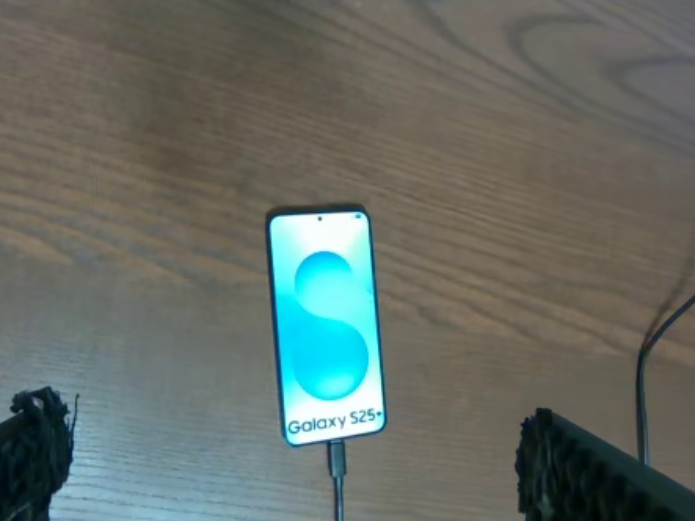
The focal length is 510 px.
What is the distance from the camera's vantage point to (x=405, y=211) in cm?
39.1

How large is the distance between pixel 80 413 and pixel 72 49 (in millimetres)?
230

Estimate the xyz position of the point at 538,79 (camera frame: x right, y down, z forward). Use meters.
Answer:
(0.159, -0.153, 0.446)

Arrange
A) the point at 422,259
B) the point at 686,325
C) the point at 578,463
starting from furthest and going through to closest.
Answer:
1. the point at 686,325
2. the point at 422,259
3. the point at 578,463

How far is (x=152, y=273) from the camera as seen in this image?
0.319 m

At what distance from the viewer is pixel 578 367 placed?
1.456 feet

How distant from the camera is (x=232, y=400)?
0.335 m

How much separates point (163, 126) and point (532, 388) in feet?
1.132

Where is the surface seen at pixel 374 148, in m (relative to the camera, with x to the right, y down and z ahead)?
(0.019, -0.084, 0.384)

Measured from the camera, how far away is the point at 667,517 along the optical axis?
68 mm

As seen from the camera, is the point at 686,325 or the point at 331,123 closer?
the point at 331,123

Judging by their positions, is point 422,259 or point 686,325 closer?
point 422,259

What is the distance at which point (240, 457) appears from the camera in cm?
33.4

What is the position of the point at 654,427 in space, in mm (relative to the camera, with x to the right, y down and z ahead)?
(267, 146, 472)

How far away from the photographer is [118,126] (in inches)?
12.42

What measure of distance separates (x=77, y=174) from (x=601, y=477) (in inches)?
12.53

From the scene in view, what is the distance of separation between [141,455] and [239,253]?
0.144 meters

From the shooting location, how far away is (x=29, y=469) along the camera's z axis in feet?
0.278

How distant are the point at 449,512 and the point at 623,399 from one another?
7.38 inches

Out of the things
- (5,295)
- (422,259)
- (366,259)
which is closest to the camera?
(5,295)

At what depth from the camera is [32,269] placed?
0.959 ft

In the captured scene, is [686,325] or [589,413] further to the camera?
[686,325]

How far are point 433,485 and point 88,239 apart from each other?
0.989ft
